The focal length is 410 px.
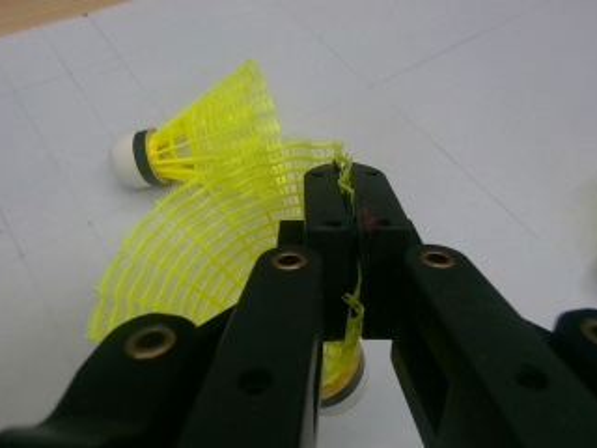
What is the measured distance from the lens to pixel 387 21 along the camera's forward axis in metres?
0.296

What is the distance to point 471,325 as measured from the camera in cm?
5.9

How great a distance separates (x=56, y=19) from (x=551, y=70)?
1.172 ft

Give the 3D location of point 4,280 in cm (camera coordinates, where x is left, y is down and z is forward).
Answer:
(12.6, 2.4, 17.9)

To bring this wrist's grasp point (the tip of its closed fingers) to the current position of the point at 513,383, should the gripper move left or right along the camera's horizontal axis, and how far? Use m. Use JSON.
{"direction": "right", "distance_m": 0.016}

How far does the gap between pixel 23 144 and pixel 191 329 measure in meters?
0.206

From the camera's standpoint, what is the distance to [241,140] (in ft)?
0.561

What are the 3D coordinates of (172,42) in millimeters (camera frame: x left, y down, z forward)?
(81, -118, 267)

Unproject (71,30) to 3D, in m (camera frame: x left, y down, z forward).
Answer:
(0.144, -0.124, 0.265)

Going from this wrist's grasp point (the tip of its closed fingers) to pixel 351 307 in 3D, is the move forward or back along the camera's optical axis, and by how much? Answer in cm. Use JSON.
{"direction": "back", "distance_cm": 2.3}

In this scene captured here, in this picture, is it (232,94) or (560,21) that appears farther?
(560,21)

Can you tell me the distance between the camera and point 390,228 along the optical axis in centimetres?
8.5

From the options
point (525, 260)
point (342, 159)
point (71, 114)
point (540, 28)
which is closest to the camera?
point (342, 159)

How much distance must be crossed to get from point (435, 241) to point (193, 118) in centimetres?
13.1

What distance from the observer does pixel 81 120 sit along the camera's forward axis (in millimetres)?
228

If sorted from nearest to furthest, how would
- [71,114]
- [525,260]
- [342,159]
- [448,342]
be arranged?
[448,342] → [342,159] → [525,260] → [71,114]

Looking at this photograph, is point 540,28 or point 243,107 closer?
point 243,107

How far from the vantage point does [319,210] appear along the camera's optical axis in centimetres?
9.3

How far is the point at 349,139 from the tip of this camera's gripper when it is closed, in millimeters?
138

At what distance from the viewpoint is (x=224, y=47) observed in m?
0.268

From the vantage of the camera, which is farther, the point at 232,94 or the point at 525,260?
the point at 525,260

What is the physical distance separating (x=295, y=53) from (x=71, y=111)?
14.0 cm

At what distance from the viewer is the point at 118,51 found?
25.8cm

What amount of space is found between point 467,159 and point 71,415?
0.232m

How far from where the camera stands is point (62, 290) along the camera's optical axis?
0.179 metres

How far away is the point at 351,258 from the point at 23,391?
147mm

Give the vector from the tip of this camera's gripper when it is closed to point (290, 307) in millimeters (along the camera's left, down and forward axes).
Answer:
(12, 18, -42)
